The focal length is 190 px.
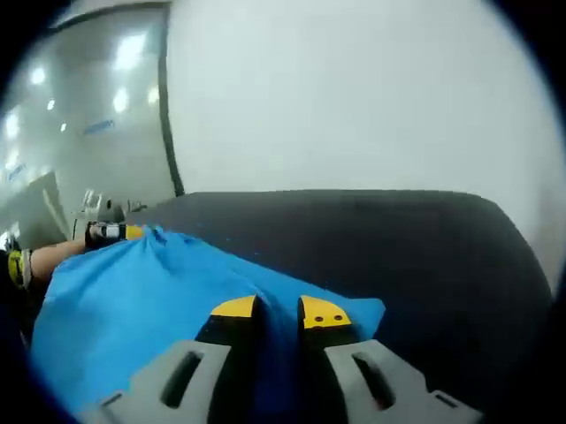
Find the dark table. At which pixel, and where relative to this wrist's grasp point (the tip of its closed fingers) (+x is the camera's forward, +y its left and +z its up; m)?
(416, 256), offset (-0.004, -0.102, 0.017)

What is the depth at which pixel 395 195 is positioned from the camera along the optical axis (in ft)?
0.88

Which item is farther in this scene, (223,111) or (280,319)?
(223,111)

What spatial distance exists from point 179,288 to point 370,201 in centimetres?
27.7

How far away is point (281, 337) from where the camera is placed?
0.09 meters

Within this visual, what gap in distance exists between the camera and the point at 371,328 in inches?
3.00

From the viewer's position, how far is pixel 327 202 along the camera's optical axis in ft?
1.00

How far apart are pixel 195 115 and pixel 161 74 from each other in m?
0.58

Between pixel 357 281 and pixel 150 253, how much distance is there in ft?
0.87

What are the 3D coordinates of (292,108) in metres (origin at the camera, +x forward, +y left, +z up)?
(0.393, -0.025, 0.242)

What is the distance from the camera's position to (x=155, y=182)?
889 mm

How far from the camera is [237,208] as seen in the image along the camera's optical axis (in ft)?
1.28

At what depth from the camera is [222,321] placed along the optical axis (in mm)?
76

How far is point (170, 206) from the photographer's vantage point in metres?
0.64

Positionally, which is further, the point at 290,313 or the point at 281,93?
the point at 281,93

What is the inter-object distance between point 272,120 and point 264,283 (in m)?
0.42

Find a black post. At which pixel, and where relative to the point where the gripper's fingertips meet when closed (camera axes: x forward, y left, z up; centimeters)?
(164, 115), offset (70.4, 69.3, 61.5)

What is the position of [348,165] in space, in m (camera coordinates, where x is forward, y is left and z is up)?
(0.368, -0.140, 0.095)

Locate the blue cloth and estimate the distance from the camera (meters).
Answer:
[141, 299], 0.129 meters

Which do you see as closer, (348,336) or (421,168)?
(348,336)
